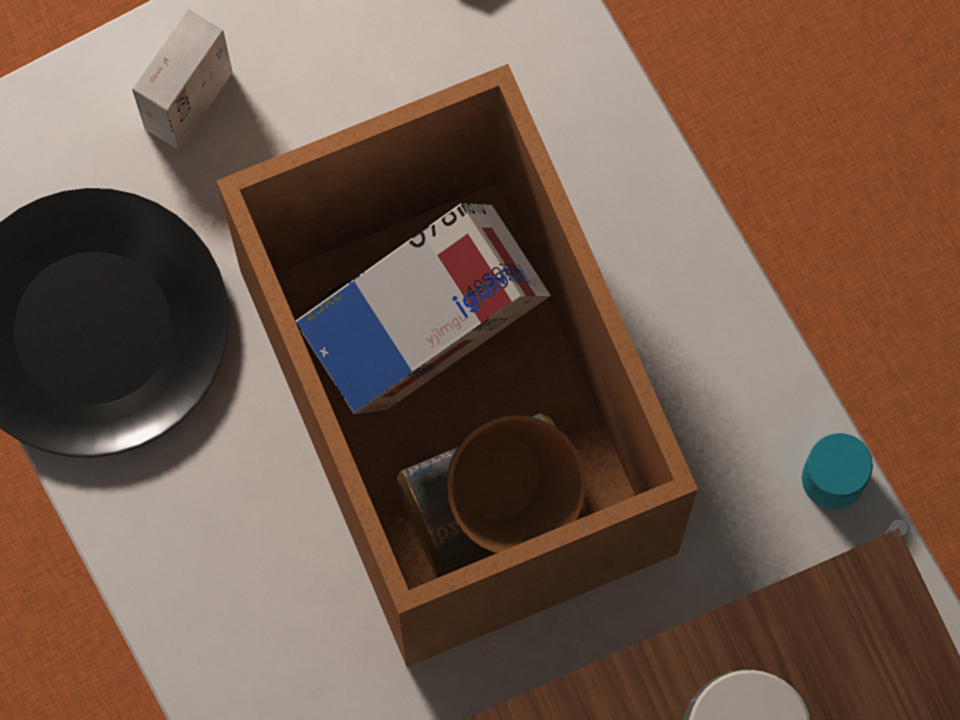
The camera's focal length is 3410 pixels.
> More than 1 meter between the camera and the plate near (104, 322)?
yes
> Estimate the real-world distance between the cup near (515, 482) and the plate near (104, 322). Tell me briefly.
Around 0.32 meters, point to point.
> how far between the cylinder near (837, 471) and the box near (183, 79)
Tell me briefly.
The distance is about 0.51 meters.
> Between the point at (899, 197) and the cup near (515, 482), which is further from where the shot was taken? Tell me briefly.
The point at (899, 197) sits farther back.
> Find the distance between the point at (216, 282) and the camera. Tell me briefly.
Looks like 2.34 meters.
> When you look at this photo, can you tell me which of the two, the point at (27, 479) or the box near (183, 79), is positioned farther away from the camera that took it? Tell me briefly.
It would be the point at (27, 479).
> Give me the range from the camera to the cylinder near (837, 471). Tell me briefly.
It's about 2.28 meters away.
> does the point at (499, 224) exceed 3 meters in distance from the camera
no
